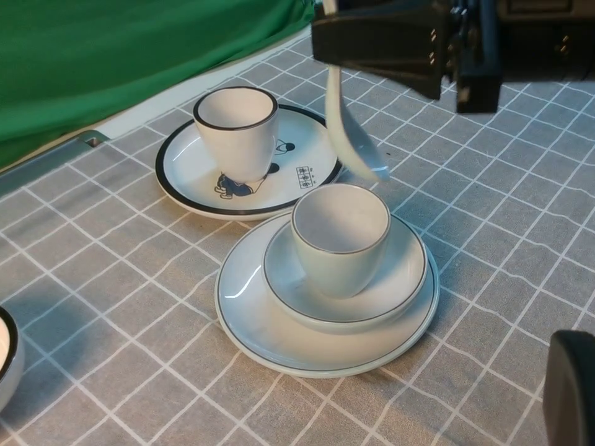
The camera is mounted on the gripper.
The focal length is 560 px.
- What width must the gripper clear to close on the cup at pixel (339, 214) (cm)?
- The cup at pixel (339, 214): about 6.8 cm.
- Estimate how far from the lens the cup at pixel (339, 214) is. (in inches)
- Estimated at 17.1 in.
